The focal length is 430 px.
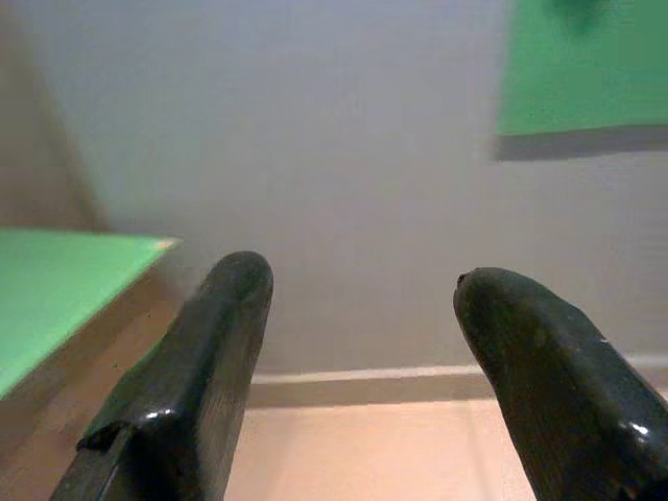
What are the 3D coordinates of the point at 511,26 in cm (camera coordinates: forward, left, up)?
(56.5, -22.9, 30.8)

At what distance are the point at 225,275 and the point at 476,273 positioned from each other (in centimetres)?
5.4

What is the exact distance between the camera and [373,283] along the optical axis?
810mm

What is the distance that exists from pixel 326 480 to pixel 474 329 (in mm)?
863

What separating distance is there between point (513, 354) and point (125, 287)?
1.927ft

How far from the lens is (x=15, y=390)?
43.8 centimetres

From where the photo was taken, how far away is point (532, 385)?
0.072 metres

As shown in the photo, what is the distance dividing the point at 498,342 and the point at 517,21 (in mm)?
614

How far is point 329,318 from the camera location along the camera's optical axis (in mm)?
853

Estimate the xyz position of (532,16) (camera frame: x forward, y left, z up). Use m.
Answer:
(0.553, -0.251, 0.315)

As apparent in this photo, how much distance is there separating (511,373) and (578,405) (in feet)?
0.062

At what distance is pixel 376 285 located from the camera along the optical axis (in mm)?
813

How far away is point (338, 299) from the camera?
2.713ft

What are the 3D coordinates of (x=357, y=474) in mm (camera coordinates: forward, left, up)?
(849, -33, -435)

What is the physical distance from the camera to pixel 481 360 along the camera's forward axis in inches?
3.68

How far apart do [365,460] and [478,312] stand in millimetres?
878

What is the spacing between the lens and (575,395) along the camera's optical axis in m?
0.061

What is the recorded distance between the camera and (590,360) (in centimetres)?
6.2
